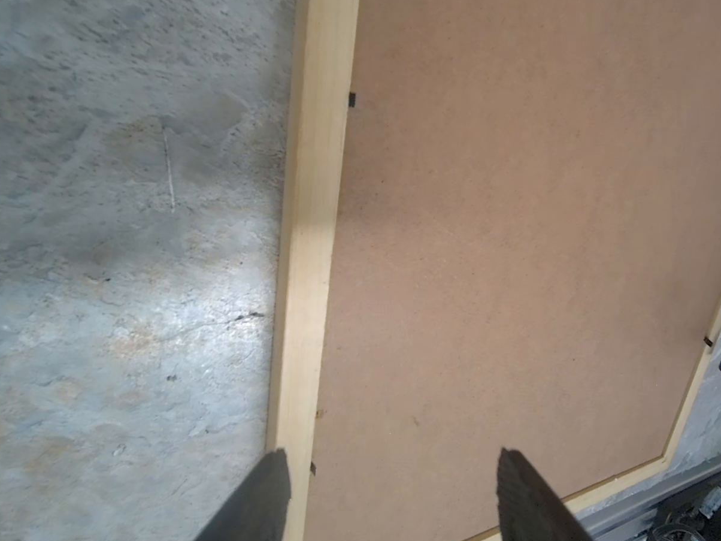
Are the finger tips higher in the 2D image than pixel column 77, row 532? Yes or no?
Yes.
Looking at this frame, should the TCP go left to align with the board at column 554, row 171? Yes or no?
No
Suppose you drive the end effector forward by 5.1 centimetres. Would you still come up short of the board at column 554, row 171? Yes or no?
Yes
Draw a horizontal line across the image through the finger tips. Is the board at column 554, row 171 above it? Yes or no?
Yes.
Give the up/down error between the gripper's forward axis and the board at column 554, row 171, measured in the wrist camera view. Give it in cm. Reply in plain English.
To line the gripper up with the board at column 554, row 171 in its own frame, it must move 2.9 centimetres up.
